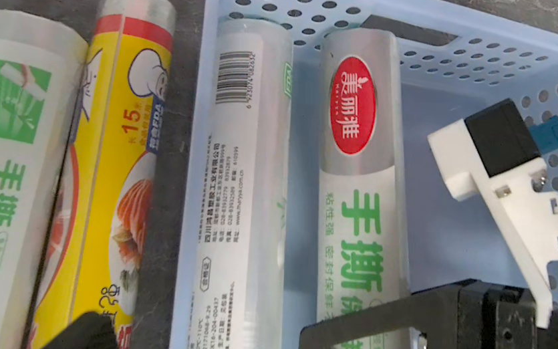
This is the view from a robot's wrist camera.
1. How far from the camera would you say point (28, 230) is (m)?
0.206 meters
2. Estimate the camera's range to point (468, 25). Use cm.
25.3 centimeters
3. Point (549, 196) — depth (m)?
0.197 meters
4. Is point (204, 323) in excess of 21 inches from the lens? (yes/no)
no
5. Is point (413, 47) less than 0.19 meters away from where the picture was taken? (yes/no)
no
